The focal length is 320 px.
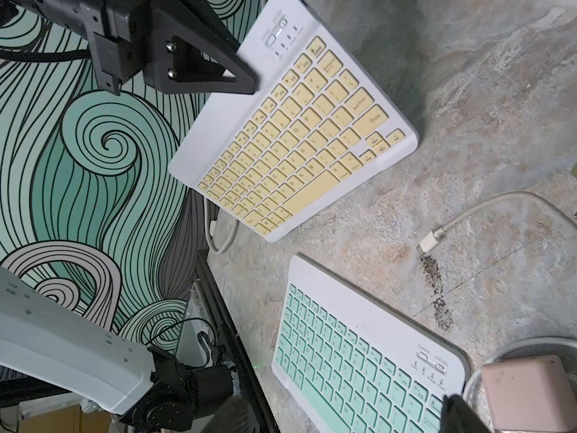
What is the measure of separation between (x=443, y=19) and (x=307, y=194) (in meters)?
0.189

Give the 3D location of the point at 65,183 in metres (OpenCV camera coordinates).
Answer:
(-0.368, -0.051, 0.612)

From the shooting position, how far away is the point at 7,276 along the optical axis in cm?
38.7

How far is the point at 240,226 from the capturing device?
567 millimetres

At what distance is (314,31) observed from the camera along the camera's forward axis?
23.1 cm

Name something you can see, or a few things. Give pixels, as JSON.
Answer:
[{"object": "white cable", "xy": [229, 241]}]

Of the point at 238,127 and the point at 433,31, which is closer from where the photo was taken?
the point at 433,31

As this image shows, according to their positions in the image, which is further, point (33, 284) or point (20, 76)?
point (33, 284)

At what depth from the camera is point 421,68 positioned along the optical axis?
269 millimetres

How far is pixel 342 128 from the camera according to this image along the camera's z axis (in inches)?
10.79

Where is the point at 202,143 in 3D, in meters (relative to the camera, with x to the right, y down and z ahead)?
(-0.083, -0.068, 0.345)

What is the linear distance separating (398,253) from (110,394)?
1.239 ft

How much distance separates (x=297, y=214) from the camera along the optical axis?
372 mm

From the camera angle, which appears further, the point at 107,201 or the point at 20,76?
the point at 107,201

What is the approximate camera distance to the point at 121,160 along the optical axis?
63.1cm

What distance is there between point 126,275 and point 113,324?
12.4cm

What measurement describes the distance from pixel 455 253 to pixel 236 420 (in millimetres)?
191

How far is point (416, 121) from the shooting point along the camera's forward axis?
267 mm
